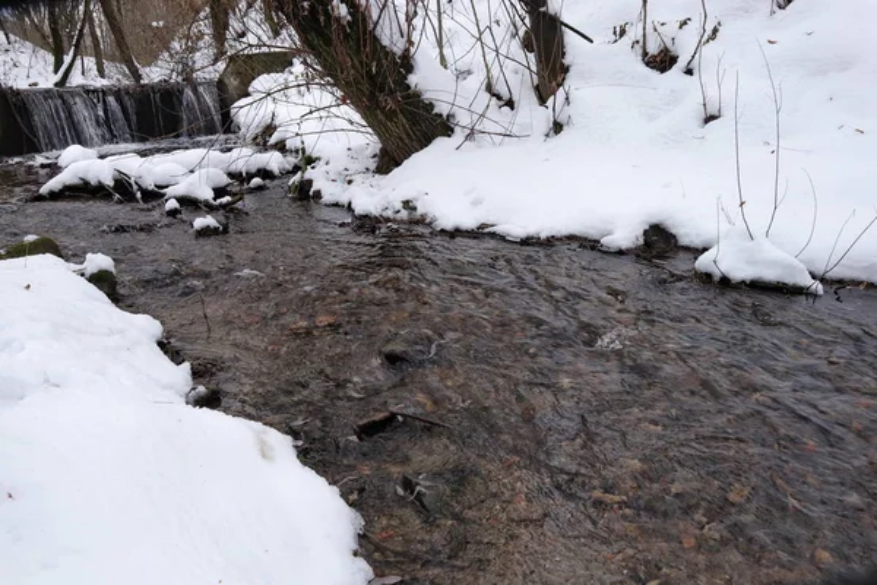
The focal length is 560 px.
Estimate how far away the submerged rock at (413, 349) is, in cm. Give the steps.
Edges: (381, 348), (438, 347)
True span ≈ 35.2 cm
Apparent span = √((438 − 381)² + (348 − 347)²) = 57 px
Depth = focal length × true span / apparent span = 560 × 35.2 / 57 = 345.8 cm
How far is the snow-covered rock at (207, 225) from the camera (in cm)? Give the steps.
Edges: (191, 227), (222, 225)
True span ≈ 32.6 cm
Apparent span = √((222 − 191)² + (227 − 225)²) = 31 px
Depth = focal length × true span / apparent span = 560 × 32.6 / 31 = 588.9 cm
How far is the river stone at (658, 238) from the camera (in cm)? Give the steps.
Edges: (642, 245), (678, 245)
True span ≈ 31.8 cm
Apparent span = 678 − 642 = 36 px
Depth = focal length × true span / apparent span = 560 × 31.8 / 36 = 494.7 cm
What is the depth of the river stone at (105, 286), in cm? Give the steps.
Edges: (89, 275), (118, 300)
True span ≈ 29.7 cm
Apparent span = √((118 − 89)² + (300 − 275)²) = 38 px
Depth = focal length × true span / apparent span = 560 × 29.7 / 38 = 437.7 cm
